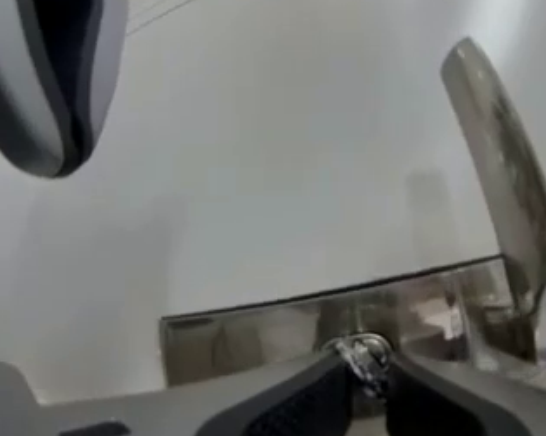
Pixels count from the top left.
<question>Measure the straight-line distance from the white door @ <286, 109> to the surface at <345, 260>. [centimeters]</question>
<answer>Around 12.2 cm</answer>
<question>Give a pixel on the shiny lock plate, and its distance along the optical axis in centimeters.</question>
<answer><255, 331>, 14.4 cm</answer>
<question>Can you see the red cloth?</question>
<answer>No</answer>
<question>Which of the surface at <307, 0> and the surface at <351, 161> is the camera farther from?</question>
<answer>The surface at <307, 0></answer>
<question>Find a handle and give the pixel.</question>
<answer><500, 170></answer>
